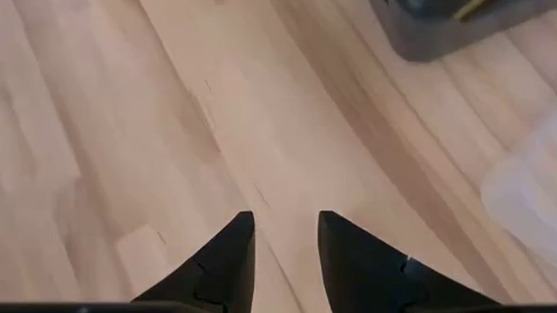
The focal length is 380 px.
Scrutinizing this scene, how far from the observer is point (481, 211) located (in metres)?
0.298

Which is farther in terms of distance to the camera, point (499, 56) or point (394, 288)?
point (499, 56)

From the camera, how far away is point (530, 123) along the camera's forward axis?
30.5 centimetres

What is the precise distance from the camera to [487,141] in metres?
0.308

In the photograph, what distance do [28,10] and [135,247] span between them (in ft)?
1.051

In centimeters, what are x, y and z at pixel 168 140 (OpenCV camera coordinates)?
(-10.8, -1.6, 36.0)

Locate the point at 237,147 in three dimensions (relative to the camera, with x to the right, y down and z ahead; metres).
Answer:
(-0.039, -0.008, 0.346)

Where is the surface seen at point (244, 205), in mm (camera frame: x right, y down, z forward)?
(-31, 43, 333)

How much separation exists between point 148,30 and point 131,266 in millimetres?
242

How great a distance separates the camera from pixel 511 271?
28.6 centimetres

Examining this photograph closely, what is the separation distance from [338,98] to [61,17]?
1.089 feet

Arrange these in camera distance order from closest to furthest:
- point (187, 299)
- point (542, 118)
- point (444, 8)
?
point (187, 299) → point (542, 118) → point (444, 8)

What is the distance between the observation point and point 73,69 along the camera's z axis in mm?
399

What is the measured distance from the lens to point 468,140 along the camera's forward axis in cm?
31.1

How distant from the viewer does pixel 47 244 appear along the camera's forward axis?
0.362 m

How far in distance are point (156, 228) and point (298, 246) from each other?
13.4cm

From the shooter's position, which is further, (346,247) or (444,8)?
(444,8)

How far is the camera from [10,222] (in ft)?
1.231

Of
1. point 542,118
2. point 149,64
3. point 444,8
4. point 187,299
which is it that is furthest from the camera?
point 149,64

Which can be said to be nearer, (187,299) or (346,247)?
(187,299)

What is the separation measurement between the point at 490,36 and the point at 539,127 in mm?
85

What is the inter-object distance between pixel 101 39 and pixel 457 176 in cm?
37.8

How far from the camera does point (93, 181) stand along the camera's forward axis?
367 millimetres
